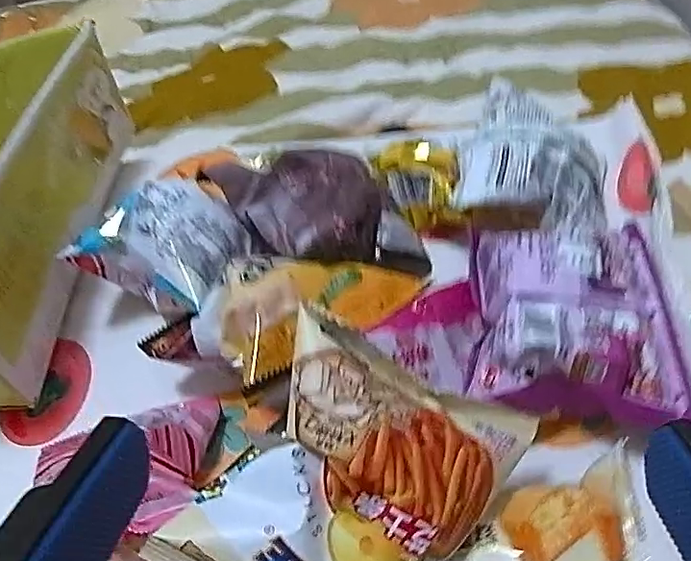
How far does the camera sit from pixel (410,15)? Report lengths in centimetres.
around 97.0 cm

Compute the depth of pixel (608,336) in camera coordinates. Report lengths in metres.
around 0.255 m

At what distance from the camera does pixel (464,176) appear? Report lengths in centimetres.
around 34.7 cm

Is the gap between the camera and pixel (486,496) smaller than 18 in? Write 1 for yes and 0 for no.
1

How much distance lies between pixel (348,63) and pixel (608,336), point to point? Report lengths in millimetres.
around 751 mm

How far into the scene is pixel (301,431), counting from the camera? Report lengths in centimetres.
around 19.7 cm

